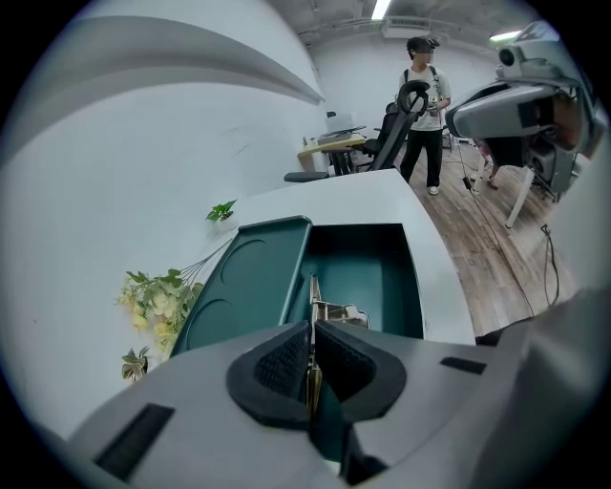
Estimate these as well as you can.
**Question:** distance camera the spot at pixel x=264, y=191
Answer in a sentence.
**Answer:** From where the picture was taken, the spot at pixel x=264, y=191 is about 0.759 metres away.

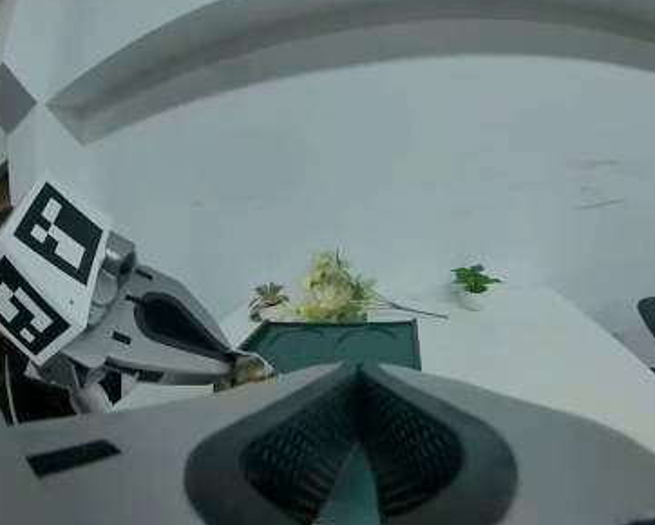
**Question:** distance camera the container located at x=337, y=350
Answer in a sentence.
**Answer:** From where the picture was taken, the container located at x=337, y=350 is about 0.365 metres away.

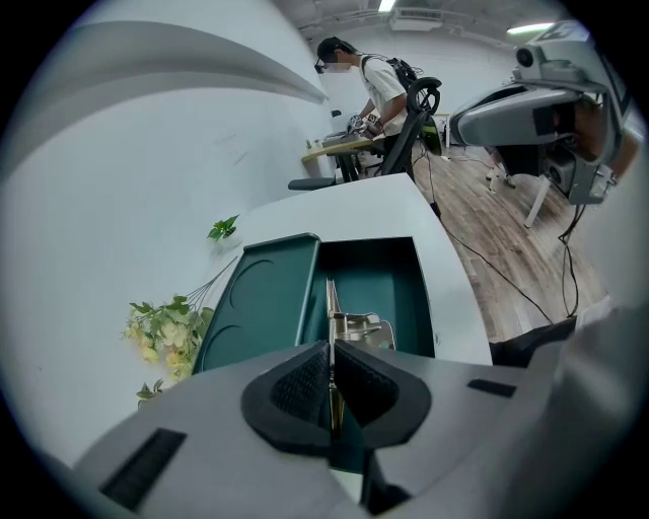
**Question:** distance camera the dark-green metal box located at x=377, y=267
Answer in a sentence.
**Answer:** From where the picture was taken, the dark-green metal box located at x=377, y=267 is about 0.222 metres away.

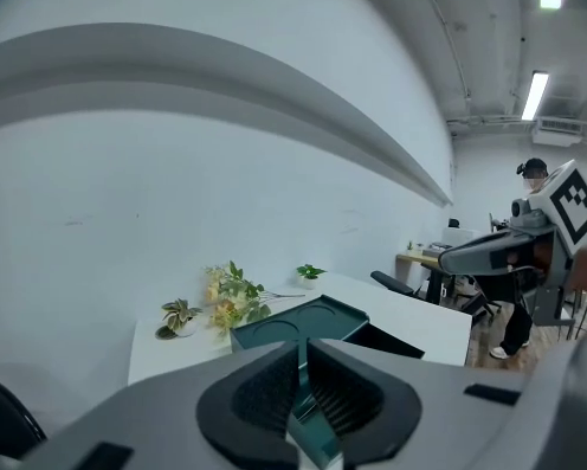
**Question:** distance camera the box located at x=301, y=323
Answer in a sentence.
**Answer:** From where the picture was taken, the box located at x=301, y=323 is about 0.328 metres away.

